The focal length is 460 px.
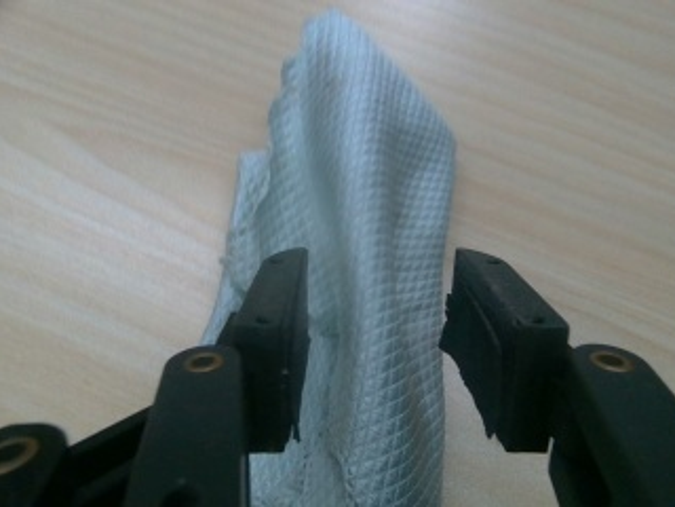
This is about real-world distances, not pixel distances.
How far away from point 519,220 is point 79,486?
149mm

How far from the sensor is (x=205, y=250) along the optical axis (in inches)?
5.79

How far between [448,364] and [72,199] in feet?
0.424

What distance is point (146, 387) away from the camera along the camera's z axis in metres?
0.130

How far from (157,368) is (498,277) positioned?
99 millimetres

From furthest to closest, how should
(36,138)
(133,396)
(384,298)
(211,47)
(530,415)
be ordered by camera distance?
(211,47) > (36,138) > (133,396) > (384,298) > (530,415)

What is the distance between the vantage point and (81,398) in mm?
127

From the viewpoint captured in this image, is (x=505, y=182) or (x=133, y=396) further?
(x=505, y=182)

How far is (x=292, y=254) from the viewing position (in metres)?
0.095

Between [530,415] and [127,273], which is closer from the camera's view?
[530,415]

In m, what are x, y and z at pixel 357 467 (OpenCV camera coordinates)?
(0.004, 0.042, 0.089)

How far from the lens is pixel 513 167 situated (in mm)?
171

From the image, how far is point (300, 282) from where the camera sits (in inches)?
3.38

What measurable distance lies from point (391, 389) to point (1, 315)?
0.382ft

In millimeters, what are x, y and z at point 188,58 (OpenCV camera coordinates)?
(-57, -75, 176)

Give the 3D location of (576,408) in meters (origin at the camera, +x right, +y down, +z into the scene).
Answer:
(0.032, 0.021, 0.062)

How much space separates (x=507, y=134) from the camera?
0.177m

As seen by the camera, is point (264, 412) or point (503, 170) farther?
point (503, 170)

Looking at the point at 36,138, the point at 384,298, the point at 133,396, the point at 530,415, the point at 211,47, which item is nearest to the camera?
the point at 530,415

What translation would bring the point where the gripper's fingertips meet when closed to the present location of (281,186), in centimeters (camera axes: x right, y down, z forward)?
(-2.6, -2.7, 2.7)

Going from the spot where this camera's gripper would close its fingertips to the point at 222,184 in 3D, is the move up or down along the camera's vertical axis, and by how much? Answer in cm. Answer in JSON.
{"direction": "up", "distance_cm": 3.0}

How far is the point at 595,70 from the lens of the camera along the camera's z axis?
195 millimetres

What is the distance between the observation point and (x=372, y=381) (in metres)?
0.095

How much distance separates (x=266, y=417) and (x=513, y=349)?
1.55 inches

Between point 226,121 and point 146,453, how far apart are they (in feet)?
0.447

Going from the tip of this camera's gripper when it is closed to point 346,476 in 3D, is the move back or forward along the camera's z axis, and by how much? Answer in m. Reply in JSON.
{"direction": "back", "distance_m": 0.023}

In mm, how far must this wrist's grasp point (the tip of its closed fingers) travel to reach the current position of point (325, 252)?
17
